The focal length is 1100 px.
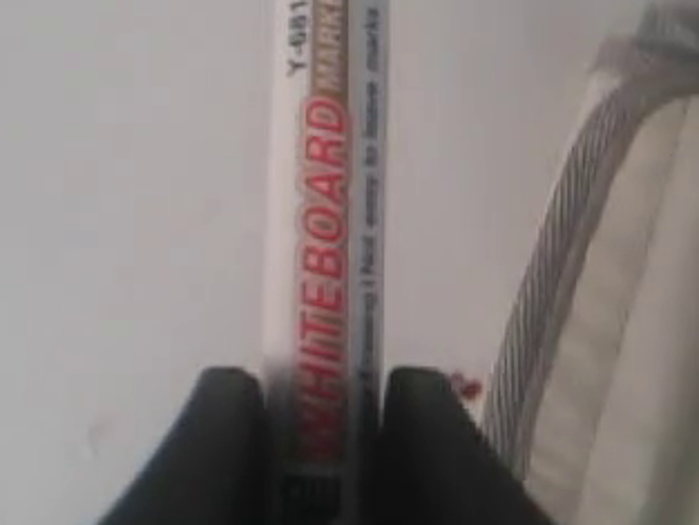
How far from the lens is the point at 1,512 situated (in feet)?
0.889

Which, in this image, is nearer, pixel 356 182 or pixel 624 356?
pixel 356 182

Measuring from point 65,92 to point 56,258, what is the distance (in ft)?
0.140

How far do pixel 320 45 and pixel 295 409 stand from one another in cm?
3.6

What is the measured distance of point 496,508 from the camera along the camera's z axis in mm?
90

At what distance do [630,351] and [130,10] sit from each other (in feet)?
0.494

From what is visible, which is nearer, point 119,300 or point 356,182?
point 356,182

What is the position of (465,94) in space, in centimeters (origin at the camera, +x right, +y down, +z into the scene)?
(2.9, -4.2, 27.5)

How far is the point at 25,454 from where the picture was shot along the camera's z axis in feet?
0.890

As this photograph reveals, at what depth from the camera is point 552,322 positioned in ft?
0.755

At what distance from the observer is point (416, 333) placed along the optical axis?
0.877 feet

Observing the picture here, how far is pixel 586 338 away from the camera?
229mm

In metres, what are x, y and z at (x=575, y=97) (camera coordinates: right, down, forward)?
(0.056, -0.041, 0.272)

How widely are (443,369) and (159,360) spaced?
2.70 inches

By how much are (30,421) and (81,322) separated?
0.086 feet

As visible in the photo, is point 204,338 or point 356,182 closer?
point 356,182

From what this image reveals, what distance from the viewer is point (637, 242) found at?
23.0cm

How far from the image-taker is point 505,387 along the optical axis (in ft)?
0.752

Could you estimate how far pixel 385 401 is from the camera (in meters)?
0.110

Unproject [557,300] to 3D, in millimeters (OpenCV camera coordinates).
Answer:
(43, 8, 231)

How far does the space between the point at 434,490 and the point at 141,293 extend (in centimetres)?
18.8
